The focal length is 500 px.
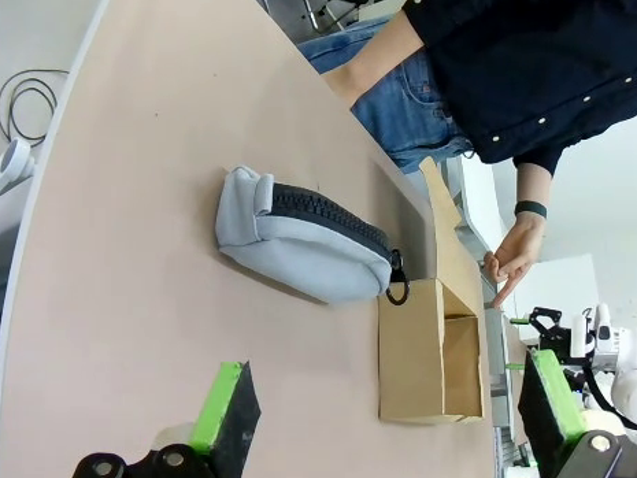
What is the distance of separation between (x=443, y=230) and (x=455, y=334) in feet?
0.715

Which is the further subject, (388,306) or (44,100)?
(44,100)

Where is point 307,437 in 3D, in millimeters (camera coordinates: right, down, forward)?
(-13, 196, 464)

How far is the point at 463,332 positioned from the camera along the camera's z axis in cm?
82.8

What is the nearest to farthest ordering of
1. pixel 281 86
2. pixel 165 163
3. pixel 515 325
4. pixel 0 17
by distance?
pixel 165 163, pixel 281 86, pixel 0 17, pixel 515 325

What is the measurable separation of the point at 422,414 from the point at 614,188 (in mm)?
2985

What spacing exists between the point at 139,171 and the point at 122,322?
109mm

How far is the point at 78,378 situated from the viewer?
10.62 inches

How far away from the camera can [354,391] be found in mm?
564

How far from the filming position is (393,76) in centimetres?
82.7

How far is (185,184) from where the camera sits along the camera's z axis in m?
0.385

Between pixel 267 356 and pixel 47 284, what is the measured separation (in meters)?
0.223

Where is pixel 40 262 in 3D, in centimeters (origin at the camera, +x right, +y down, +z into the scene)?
(-16.5, 1.5, 26.2)

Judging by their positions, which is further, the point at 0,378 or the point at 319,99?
the point at 319,99

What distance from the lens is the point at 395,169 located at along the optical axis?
837mm

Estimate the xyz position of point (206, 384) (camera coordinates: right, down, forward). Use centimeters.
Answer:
(-8.7, 11.1, 36.4)

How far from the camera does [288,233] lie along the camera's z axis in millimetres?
383

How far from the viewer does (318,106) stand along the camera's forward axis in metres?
0.619

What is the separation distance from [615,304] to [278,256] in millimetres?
3412

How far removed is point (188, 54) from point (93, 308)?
0.240 m

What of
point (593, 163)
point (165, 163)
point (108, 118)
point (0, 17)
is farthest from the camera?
point (593, 163)

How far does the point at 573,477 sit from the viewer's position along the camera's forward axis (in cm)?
7.7
